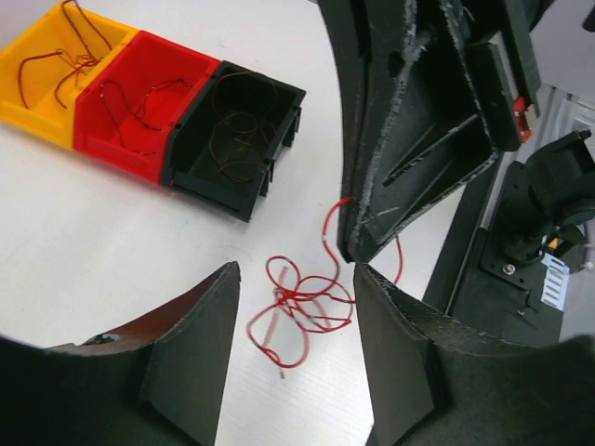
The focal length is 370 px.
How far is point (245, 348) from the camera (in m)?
0.400
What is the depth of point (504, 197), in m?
0.509
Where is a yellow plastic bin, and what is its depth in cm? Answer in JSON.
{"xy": [50, 64], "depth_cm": 49.4}
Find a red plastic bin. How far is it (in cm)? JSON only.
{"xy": [128, 111], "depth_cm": 49.6}
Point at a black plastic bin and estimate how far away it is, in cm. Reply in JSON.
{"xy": [226, 143], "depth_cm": 50.7}
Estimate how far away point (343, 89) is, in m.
0.162
